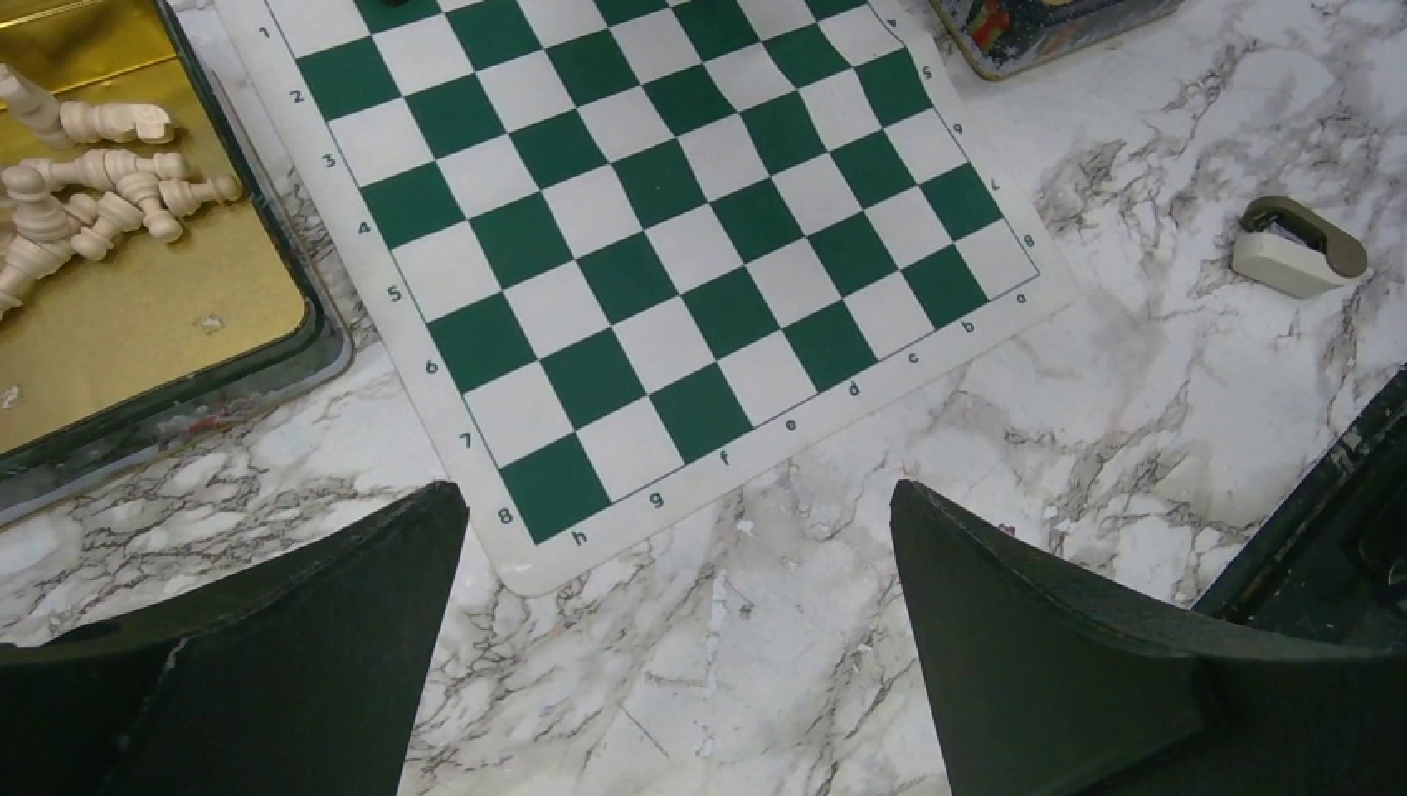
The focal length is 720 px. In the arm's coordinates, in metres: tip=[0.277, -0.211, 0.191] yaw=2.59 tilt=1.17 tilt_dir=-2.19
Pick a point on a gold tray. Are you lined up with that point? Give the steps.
Gold tray: pixel (151, 330)
Where the gripper would land, going straight down: (623, 563)
Gap right in the image: about -0.201 m
Gap up in the image: about 0.091 m
Image right, in the arm's axes = (cos(yaw), sin(yaw)) = (cos(2.59), sin(2.59)) = (-0.852, 0.524)
Image up, in the arm's axes = (-sin(yaw), cos(yaw)) = (-0.524, -0.852)
Move = gap right * image right + gap up * image up = -0.201 * (-0.852, 0.524) + 0.091 * (-0.524, -0.852) = (0.124, -0.183) m
Target = tip + move = (0.277, -0.211) + (0.124, -0.183) = (0.401, -0.394) m
Distance to move = sqrt(0.124^2 + (-0.183)^2) = 0.221 m
Lined up (within 0.02 m)? 0.221 >= 0.02, so no
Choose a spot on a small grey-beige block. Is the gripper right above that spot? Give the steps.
Small grey-beige block: pixel (1299, 249)
Where the gripper would land, going straight down: (623, 563)
Gap right in the image: about 0.369 m
Gap up in the image: about 0.173 m
Image right, in the arm's axes = (cos(yaw), sin(yaw)) = (cos(2.59), sin(2.59)) = (-0.852, 0.524)
Image up, in the arm's axes = (-sin(yaw), cos(yaw)) = (-0.524, -0.852)
Move = gap right * image right + gap up * image up = 0.369 * (-0.852, 0.524) + 0.173 * (-0.524, -0.852) = (-0.405, 0.046) m
Target = tip + move = (0.277, -0.211) + (-0.405, 0.046) = (-0.128, -0.165) m
Distance to move = sqrt((-0.405)^2 + 0.046^2) = 0.408 m
Lined up (within 0.02 m)? 0.408 >= 0.02, so no
